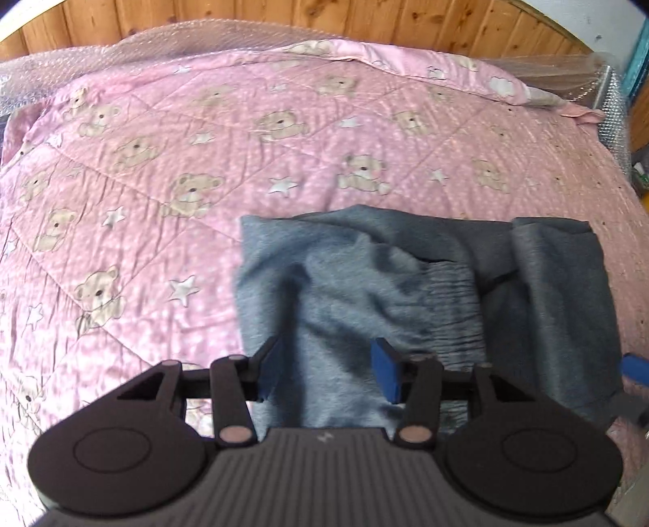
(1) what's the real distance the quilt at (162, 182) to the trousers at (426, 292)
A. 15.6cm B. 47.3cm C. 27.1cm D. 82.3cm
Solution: C. 27.1cm
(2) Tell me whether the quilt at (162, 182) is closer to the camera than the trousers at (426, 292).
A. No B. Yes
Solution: A. No
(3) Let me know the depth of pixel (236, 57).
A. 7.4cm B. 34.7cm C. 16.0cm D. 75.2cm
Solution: B. 34.7cm
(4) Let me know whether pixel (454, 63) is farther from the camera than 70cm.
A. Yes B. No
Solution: B. No
